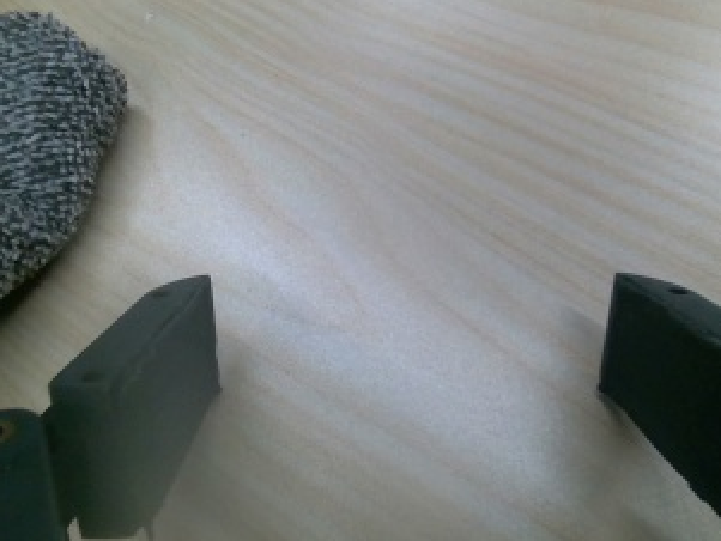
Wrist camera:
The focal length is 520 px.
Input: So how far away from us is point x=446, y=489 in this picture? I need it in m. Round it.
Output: That's 0.09 m.
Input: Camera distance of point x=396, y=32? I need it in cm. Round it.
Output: The depth is 14 cm.
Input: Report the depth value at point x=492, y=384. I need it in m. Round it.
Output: It's 0.10 m away.
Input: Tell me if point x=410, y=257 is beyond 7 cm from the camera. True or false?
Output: True.
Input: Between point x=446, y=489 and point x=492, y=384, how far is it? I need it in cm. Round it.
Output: They're about 2 cm apart.
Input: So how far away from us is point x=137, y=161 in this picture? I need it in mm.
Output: It's 128 mm away.
